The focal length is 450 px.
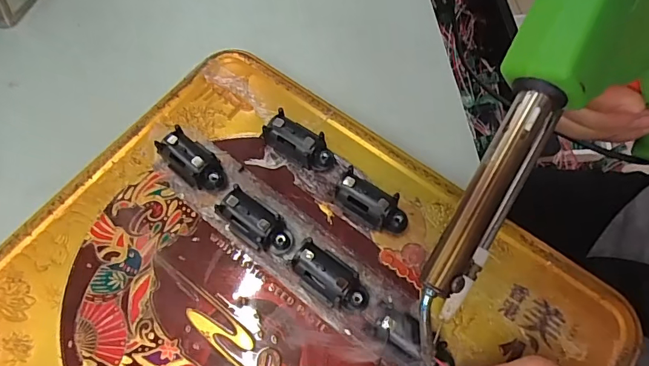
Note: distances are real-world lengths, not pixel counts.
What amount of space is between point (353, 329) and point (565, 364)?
0.276 ft

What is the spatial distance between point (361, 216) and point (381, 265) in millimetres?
22

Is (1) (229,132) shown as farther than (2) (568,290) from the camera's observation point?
Yes

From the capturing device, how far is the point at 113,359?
0.180 metres

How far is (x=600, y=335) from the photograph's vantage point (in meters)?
0.179

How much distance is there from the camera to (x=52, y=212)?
8.14 inches

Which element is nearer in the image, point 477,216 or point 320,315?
point 477,216

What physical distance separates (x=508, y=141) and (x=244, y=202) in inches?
4.27

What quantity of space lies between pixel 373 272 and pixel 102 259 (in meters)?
0.118

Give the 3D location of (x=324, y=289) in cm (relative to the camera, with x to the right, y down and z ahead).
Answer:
(0.0, 4.5, 18.8)

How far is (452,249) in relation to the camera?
0.158m

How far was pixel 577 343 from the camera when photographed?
17.9 centimetres

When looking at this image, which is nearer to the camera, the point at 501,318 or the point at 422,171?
the point at 501,318

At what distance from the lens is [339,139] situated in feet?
0.717

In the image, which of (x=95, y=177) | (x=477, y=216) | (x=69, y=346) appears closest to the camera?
(x=477, y=216)

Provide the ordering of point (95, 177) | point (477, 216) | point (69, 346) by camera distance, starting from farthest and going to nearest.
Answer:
point (95, 177)
point (69, 346)
point (477, 216)

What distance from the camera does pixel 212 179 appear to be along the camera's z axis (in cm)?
20.4

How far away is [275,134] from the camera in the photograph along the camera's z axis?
210mm

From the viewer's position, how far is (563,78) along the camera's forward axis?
0.151m

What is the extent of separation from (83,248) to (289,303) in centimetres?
9.5

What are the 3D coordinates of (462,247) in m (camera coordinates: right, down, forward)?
(0.048, 0.023, 0.158)

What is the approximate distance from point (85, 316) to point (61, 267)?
2.6 cm

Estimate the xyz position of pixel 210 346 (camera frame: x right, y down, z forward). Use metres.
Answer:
(-0.045, 0.065, 0.181)
